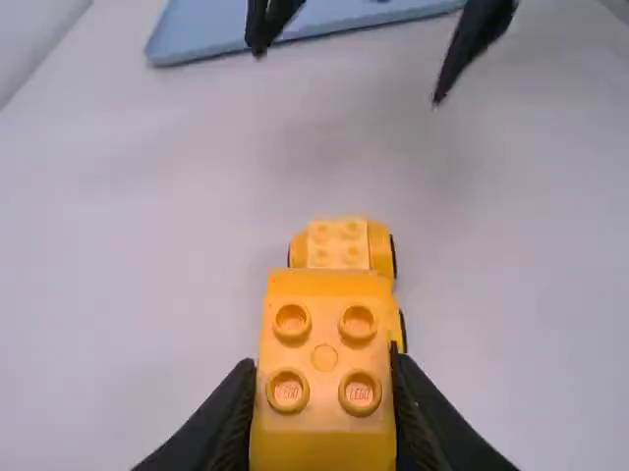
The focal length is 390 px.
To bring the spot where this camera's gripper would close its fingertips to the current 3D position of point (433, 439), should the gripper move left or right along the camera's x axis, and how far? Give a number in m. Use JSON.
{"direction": "right", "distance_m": 0.017}

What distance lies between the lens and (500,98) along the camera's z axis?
31.9cm

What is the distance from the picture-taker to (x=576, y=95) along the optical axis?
30.6 cm

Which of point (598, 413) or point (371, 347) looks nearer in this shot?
point (371, 347)

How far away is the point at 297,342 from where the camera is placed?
0.297ft

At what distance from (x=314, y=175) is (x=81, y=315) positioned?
0.185 m

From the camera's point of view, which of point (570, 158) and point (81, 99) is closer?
point (570, 158)

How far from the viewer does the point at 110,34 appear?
54.4 centimetres

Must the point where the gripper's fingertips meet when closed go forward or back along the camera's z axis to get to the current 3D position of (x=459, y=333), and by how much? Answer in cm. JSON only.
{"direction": "forward", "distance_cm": 10.6}

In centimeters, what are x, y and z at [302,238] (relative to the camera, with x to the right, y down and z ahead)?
(-1.1, 0.0, 19.4)

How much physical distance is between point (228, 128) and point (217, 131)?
0.010 m

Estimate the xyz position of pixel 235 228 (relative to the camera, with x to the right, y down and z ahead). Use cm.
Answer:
(-6.2, -0.8, 27.1)

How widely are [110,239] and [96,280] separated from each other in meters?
0.036

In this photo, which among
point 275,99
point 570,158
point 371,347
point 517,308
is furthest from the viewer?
point 275,99

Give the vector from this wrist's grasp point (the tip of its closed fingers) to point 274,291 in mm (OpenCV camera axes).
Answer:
(-13, -21, 3)

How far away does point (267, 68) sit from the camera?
0.409 m

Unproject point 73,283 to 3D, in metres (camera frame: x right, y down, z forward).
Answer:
(-0.172, 0.030, 0.262)

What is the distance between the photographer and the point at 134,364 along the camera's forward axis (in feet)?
0.713

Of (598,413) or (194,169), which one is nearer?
(598,413)

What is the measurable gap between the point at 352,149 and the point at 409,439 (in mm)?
256

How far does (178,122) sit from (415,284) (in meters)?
0.280

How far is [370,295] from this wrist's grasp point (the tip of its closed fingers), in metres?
0.023

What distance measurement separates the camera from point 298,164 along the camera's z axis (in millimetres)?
304

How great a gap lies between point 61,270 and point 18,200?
0.114m

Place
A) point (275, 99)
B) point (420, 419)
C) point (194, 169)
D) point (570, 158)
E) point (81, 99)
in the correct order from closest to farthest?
1. point (420, 419)
2. point (570, 158)
3. point (194, 169)
4. point (275, 99)
5. point (81, 99)

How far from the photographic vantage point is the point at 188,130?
359 mm

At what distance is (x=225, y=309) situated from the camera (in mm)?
231
